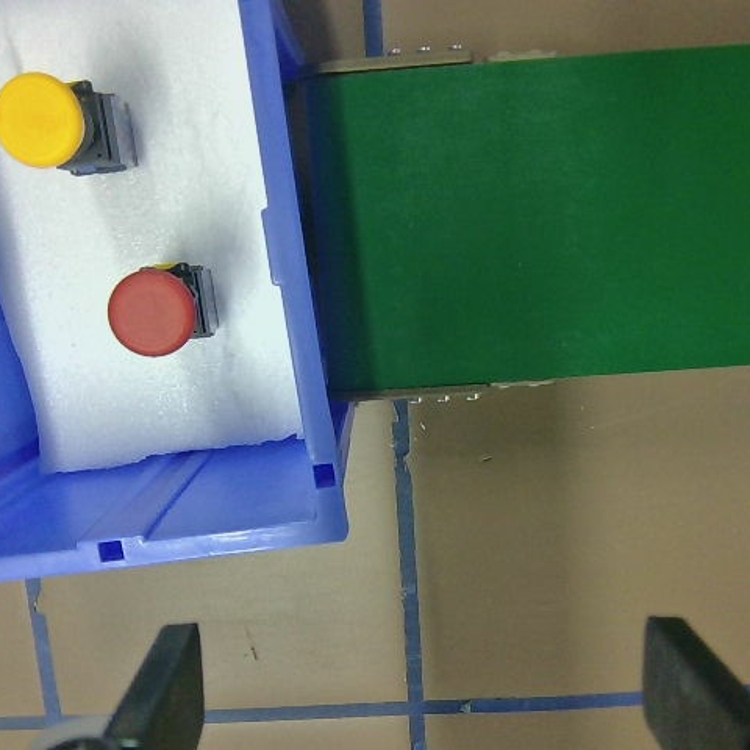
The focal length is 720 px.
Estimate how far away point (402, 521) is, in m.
0.444
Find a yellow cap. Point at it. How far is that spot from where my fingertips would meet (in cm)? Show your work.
Where the fingertips would meet: pixel (416, 637), depth ~ 16.0 cm
Yellow cap: pixel (38, 121), depth ~ 30.1 cm
Forward = object depth - fingertip depth = 30.1 - 16.0 = 14.1 cm
Right of the fingertips ~ -14.7 cm
Down from the fingertips ~ -16.4 cm
Straight-line distance = sqrt(forward**2 + right**2 + down**2) = sqrt(14.1**2 + (-14.7)**2 + (-16.4)**2) = 26.2 cm
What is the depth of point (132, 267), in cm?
38.6
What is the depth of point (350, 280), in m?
0.346
